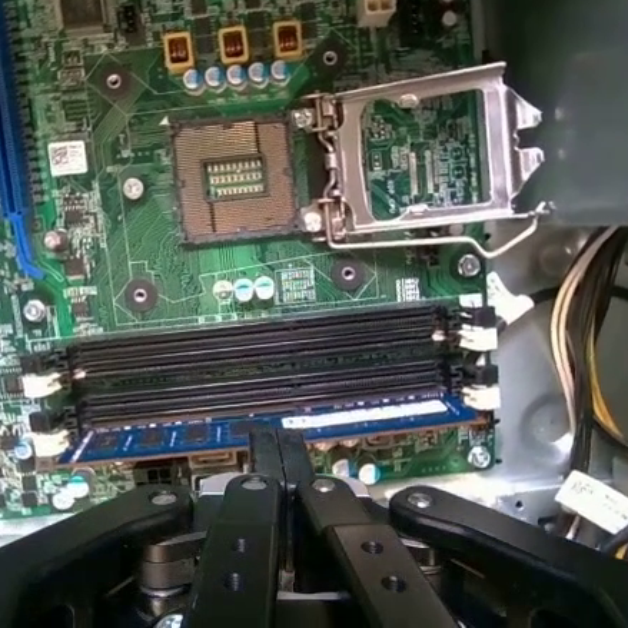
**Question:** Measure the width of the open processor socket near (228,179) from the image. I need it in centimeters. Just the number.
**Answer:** 4

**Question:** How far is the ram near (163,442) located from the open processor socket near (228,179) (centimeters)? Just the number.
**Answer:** 9

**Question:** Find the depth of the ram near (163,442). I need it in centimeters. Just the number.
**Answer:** 19

